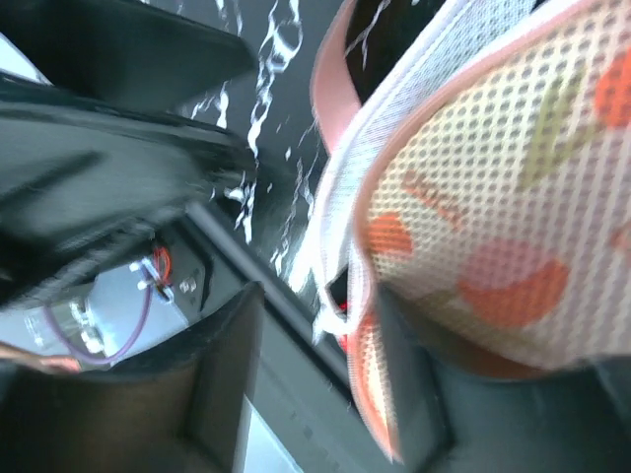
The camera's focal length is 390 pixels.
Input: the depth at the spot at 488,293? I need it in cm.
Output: Approx. 10.3 centimeters.
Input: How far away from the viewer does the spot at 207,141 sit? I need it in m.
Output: Approx. 0.102 meters.
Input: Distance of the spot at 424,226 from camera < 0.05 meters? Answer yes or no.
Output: No.
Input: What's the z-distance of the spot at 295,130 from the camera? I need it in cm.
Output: Approx. 20.8 centimeters.
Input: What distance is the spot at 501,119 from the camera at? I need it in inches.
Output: Approx. 3.5 inches.
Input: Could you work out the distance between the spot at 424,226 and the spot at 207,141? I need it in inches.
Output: Approx. 2.6 inches.
